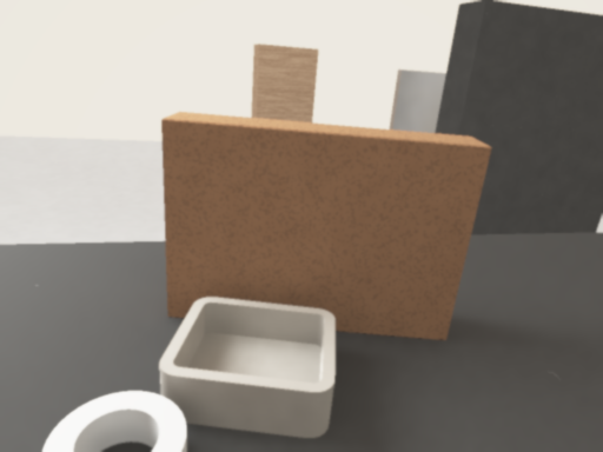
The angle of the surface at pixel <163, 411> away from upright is 90°.
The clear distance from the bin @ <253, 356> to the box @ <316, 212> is 1.5 centimeters.
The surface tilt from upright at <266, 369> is 90°.
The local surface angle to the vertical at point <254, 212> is 0°.
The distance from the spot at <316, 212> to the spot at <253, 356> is 9.0 centimeters.
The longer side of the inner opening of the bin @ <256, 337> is 7.1 centimeters.
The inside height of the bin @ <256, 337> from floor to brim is 2.1 centimeters.
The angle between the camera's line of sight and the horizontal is 21°.
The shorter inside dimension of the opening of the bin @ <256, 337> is 5.9 centimeters.
